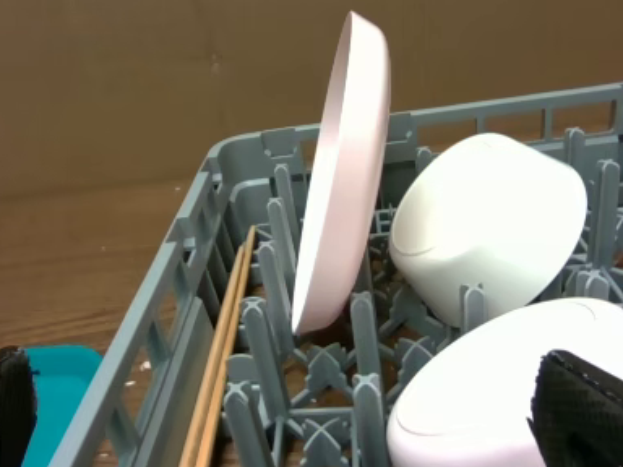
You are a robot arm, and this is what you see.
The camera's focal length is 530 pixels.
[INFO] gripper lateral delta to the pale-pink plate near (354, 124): Right by 0.03 metres.
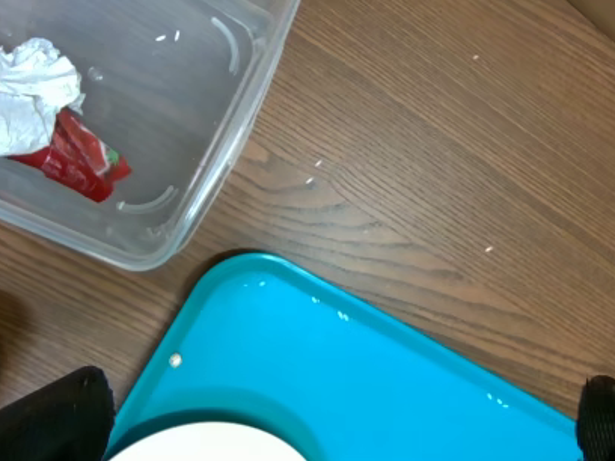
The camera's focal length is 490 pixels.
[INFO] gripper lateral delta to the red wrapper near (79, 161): Left by 0.16 metres.
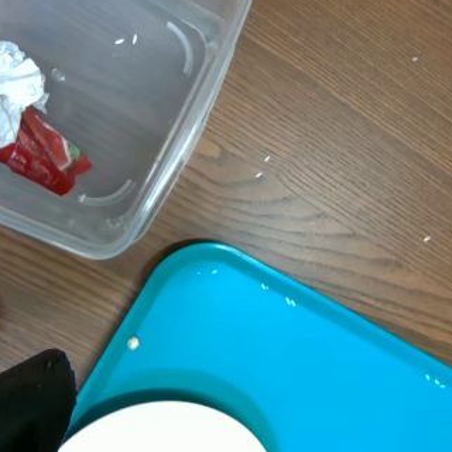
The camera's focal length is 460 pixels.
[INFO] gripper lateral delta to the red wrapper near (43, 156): Left by 0.16 metres.
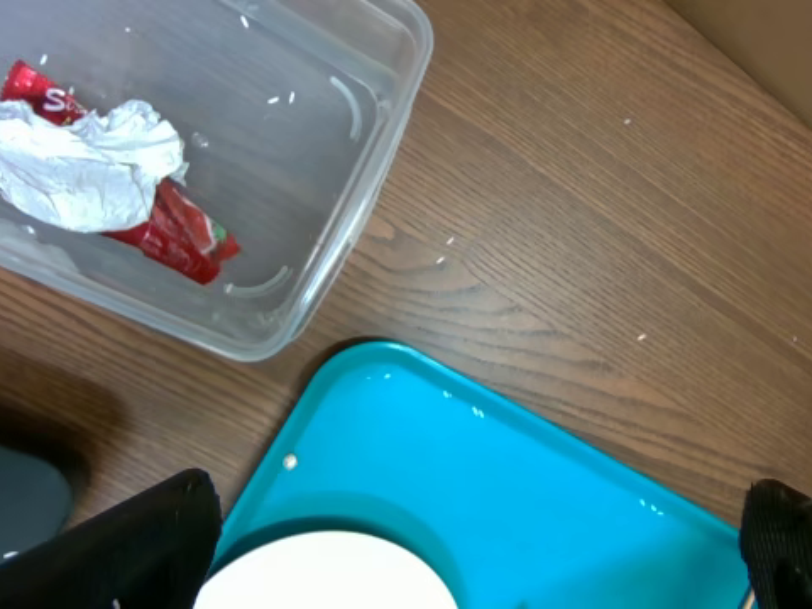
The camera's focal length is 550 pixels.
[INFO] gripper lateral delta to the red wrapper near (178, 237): Left by 0.17 metres.
